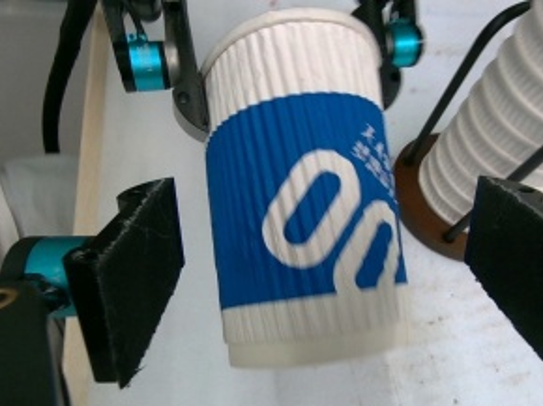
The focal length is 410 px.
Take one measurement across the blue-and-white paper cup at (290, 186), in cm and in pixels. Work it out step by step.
Actual size ≈ 5.2 cm
Edges: (210, 195), (391, 176)
Apparent size = √((391 − 210)² + (195 − 176)²) = 182 px
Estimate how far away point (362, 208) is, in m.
0.107
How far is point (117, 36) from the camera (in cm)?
12.9
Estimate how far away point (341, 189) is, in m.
0.106
